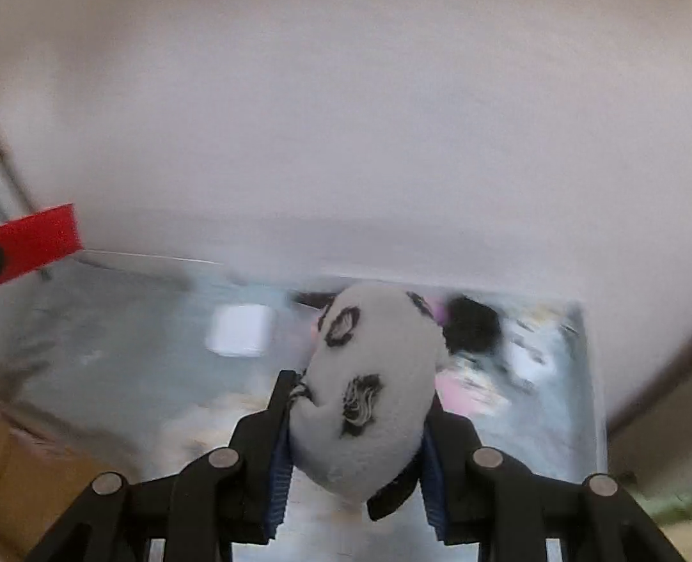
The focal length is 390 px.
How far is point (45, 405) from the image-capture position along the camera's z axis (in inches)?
13.50

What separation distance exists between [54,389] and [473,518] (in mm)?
476

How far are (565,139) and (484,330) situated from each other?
0.182 meters

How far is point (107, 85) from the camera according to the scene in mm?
268

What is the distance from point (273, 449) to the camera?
0.274 feet

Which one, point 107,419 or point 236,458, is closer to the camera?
point 236,458

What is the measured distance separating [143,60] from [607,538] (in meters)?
0.364

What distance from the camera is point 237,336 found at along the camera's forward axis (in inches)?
15.19

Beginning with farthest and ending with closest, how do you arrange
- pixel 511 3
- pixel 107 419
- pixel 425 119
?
1. pixel 107 419
2. pixel 425 119
3. pixel 511 3

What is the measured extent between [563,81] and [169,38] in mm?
272

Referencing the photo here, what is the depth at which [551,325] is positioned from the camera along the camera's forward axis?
32.8cm

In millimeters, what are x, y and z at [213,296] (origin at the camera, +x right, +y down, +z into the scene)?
(-148, 17, 425)

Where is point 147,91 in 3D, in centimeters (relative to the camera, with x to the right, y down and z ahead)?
(-16.6, -15.7, 27.1)

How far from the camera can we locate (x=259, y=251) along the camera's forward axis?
0.395 metres

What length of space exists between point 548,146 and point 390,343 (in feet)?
0.675

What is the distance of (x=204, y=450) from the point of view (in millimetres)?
307

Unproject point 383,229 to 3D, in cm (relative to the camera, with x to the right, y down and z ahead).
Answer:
(3.1, -4.3, 32.4)

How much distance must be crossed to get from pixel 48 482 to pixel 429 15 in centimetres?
51.4

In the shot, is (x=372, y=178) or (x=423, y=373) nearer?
(x=423, y=373)

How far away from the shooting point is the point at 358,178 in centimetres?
29.3

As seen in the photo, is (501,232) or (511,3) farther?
(501,232)

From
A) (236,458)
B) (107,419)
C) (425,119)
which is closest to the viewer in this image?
(236,458)

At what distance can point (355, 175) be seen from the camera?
29.2 centimetres
